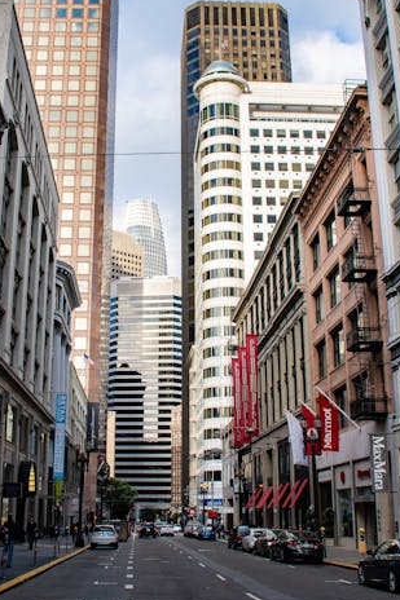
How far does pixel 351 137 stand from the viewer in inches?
1817

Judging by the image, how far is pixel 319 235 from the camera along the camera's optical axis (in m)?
54.6

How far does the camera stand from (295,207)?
59.0m

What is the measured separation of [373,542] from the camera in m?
42.0

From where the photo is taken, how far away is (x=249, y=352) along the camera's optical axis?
251ft

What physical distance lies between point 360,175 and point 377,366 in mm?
11288

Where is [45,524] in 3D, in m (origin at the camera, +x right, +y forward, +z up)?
(-13.38, 65.97, -19.50)

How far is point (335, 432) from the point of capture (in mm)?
42706

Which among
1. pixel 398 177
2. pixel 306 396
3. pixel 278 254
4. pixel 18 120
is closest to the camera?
pixel 398 177

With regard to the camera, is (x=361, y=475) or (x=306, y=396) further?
(x=306, y=396)

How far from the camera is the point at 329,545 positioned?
49.9 m

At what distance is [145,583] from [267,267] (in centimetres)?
5321

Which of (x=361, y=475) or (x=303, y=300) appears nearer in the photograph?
(x=361, y=475)

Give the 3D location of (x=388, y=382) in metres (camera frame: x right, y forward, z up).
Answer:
(9.69, 40.07, -4.21)

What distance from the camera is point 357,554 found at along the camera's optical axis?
1606 inches

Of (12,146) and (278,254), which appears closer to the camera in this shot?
(12,146)

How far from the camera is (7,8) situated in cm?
4460

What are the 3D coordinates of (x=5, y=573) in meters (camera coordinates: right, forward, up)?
(-6.24, 24.37, -8.80)

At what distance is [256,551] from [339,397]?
11.5 metres

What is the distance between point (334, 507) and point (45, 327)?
29142 millimetres

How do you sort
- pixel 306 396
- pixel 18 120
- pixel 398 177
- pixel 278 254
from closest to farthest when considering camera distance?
1. pixel 398 177
2. pixel 18 120
3. pixel 306 396
4. pixel 278 254

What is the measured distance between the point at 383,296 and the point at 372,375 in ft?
14.2

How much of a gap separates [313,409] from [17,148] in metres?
27.3
